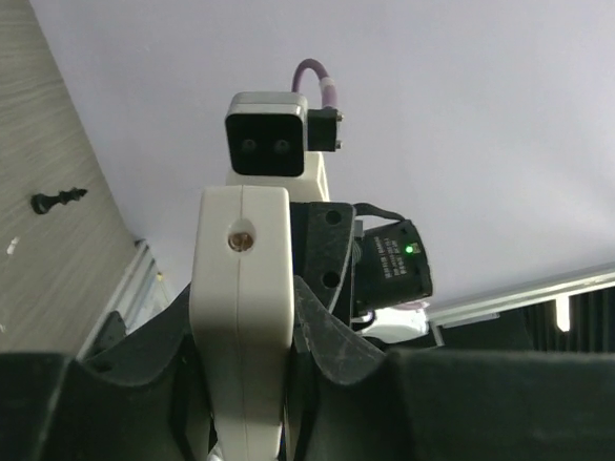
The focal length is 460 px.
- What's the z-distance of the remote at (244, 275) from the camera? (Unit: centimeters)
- About 8.5 centimeters.
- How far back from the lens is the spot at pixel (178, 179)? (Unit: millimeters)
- Roughly 747 millimeters from the viewpoint.
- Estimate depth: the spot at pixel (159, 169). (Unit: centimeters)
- 73.7 centimeters, roughly.
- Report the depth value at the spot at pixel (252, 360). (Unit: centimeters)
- Estimated at 9.0 centimeters.
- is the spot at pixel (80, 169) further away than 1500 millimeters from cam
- no
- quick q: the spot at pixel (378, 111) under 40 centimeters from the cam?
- no
